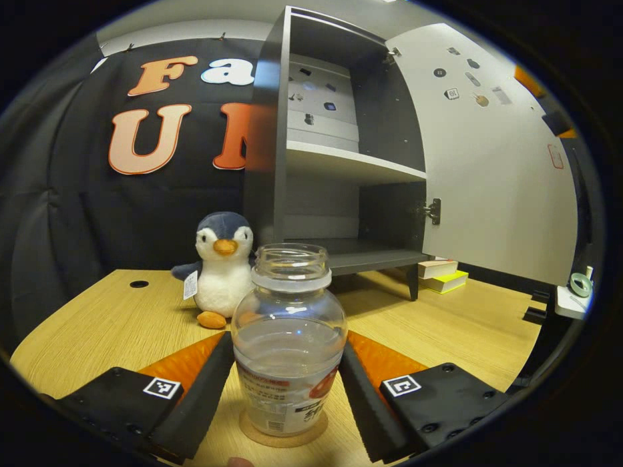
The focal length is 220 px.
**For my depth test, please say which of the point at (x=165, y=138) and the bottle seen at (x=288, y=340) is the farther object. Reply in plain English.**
Farther: the point at (x=165, y=138)

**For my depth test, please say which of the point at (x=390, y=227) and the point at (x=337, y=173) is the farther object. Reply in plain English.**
Farther: the point at (x=390, y=227)

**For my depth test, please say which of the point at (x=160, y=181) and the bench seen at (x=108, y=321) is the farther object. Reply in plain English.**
Farther: the point at (x=160, y=181)

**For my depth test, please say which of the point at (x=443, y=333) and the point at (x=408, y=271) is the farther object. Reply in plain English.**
Farther: the point at (x=408, y=271)

